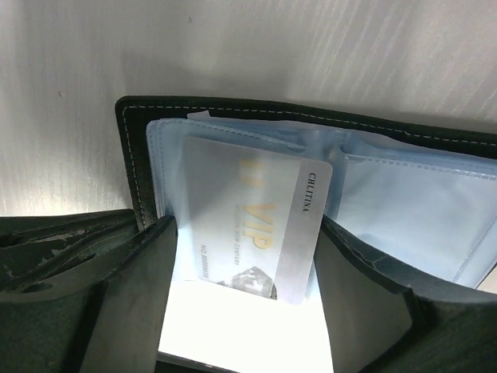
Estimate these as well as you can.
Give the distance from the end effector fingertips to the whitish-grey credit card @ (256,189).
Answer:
22 millimetres
